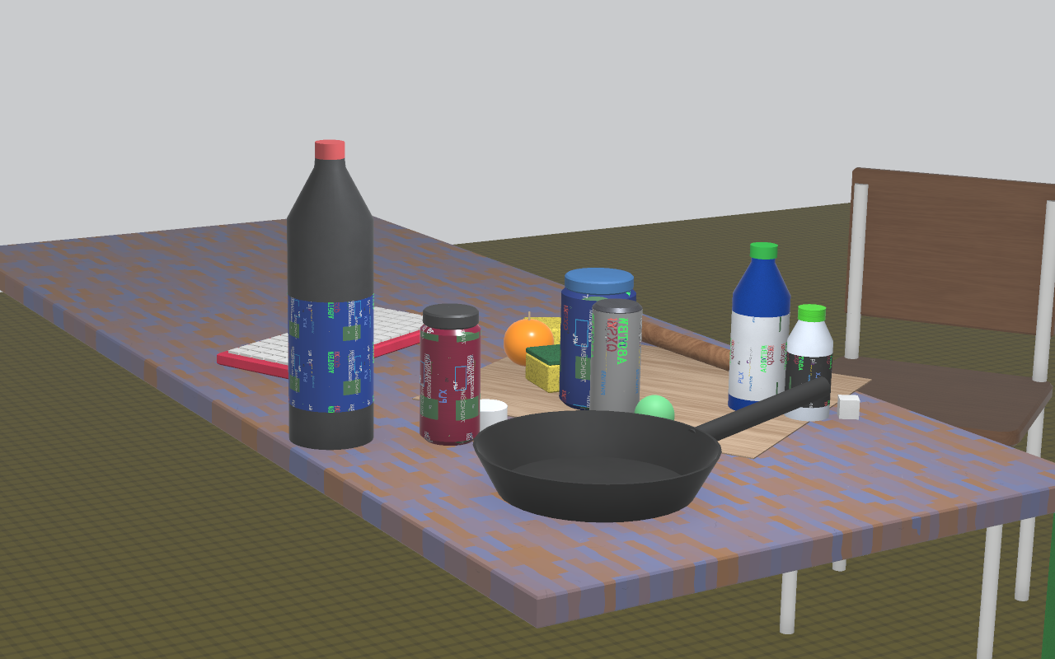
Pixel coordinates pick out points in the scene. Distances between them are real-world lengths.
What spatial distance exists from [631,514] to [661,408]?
0.869 feet

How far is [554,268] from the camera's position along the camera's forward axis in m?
7.093

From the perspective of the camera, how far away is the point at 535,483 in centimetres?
186.1

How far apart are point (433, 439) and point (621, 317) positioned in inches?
9.23

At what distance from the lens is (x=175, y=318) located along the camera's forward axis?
8.552 feet

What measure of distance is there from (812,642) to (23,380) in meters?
2.597

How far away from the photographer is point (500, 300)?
2739mm

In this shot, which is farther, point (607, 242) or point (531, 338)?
point (607, 242)

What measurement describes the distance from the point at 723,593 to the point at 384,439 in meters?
2.114

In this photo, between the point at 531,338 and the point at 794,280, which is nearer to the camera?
the point at 531,338

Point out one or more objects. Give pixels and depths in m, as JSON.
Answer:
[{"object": "pan", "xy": [616, 458], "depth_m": 2.051}, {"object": "bottle", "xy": [330, 308], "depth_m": 2.038}]

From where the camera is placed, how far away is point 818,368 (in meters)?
2.188

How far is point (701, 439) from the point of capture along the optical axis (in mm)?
2000

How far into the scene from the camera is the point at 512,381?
7.661ft

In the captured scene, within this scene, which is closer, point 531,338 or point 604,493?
point 604,493

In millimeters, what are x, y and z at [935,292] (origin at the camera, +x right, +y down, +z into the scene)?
(815, -73, 4048)

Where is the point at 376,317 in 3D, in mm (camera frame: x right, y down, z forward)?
(-191, -15, 2562)

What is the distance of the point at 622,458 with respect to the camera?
6.729ft
